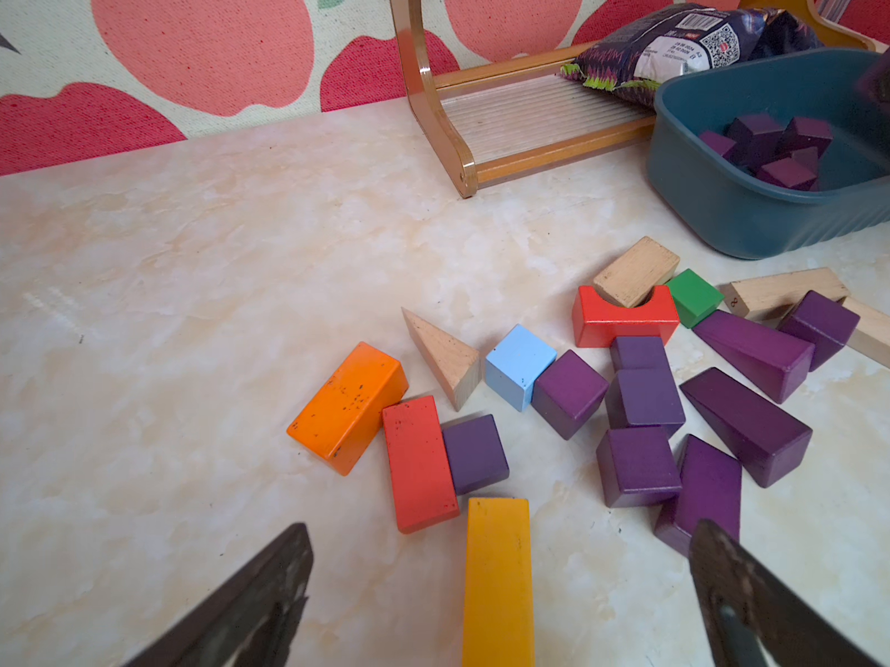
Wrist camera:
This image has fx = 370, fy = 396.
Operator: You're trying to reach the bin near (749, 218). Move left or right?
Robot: right
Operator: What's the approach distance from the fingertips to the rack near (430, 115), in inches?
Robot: 12.9
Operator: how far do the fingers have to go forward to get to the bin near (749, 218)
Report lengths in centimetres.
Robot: 19.6
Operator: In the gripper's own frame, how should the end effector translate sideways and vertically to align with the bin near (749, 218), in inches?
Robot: 6.8 right; 1.3 up
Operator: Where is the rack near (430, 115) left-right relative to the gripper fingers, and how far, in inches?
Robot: 2.4 left
